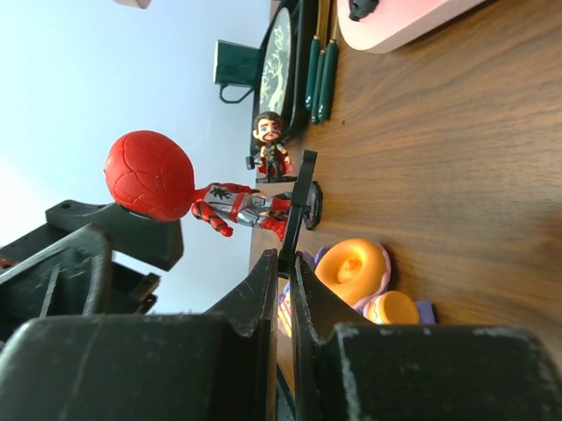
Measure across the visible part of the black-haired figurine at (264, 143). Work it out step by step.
Physical size ~ 9.0 cm
Edge pixels: (257, 115), (274, 181)
Size in pixels = sqrt((274 - 257)**2 + (181 - 115)**2) = 68 px
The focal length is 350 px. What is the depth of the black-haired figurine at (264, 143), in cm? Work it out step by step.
Depth = focal length * physical size / size in pixels = 350 * 9.0 / 68 = 46.3 cm
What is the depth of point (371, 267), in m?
0.236
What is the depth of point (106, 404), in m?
0.029
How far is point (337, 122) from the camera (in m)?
0.361
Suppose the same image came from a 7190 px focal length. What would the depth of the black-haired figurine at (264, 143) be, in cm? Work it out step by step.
Depth = focal length * physical size / size in pixels = 7190 * 9.0 / 68 = 951.6 cm
